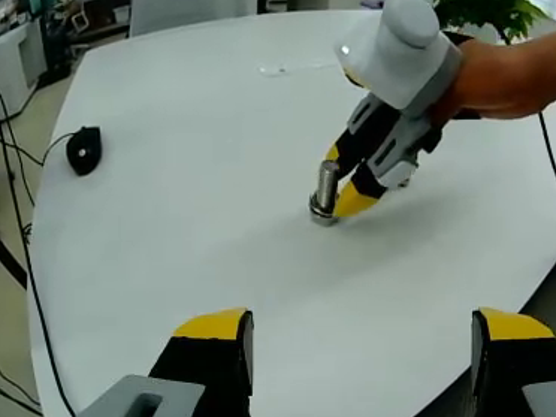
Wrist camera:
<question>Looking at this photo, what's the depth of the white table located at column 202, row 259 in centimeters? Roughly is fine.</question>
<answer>Close to 30 centimeters.</answer>
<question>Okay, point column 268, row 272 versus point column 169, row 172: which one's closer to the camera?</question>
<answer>Point column 268, row 272.</answer>
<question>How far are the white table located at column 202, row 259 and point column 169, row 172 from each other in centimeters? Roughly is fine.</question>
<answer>approx 15 centimeters</answer>
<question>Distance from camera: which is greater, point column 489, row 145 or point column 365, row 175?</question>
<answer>Point column 489, row 145 is the more distant one.</answer>
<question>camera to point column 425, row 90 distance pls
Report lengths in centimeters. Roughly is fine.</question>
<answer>Looks like 19 centimeters.</answer>
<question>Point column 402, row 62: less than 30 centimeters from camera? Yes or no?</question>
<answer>Yes</answer>
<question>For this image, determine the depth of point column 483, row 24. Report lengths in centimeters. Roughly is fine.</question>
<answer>It's 68 centimeters away.</answer>
